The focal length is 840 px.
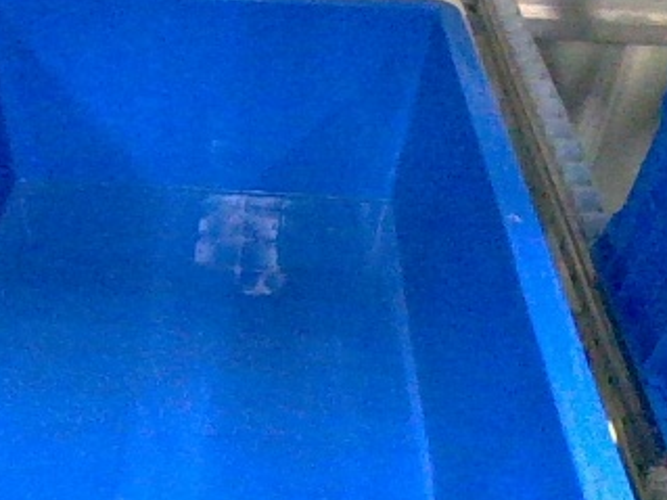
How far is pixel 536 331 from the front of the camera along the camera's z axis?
362mm

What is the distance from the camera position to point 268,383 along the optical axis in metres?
0.533

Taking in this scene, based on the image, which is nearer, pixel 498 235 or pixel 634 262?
pixel 498 235

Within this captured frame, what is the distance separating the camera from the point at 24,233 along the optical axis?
62.1 centimetres

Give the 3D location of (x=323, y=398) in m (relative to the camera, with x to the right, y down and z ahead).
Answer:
(-0.007, 0.094, 0.527)

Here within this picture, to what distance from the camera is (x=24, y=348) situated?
0.530m

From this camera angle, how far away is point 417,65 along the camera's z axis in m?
0.638

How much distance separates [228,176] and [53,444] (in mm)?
284

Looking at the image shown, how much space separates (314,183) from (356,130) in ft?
0.188

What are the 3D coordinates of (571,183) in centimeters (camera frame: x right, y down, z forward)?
(17.9, -5.0, 66.6)

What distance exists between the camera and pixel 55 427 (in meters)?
0.479

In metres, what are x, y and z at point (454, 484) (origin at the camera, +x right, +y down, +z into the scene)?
(0.065, 0.127, 0.458)

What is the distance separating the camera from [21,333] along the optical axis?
0.540 meters

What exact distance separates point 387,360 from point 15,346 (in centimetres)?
24.7

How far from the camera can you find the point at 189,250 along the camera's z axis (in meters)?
0.628

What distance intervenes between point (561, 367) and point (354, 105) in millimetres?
351

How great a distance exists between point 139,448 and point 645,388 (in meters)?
0.311

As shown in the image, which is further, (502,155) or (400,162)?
(400,162)

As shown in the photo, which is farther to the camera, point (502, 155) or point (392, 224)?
point (392, 224)

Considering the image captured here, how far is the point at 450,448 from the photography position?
0.475m

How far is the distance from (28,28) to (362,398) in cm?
36.1
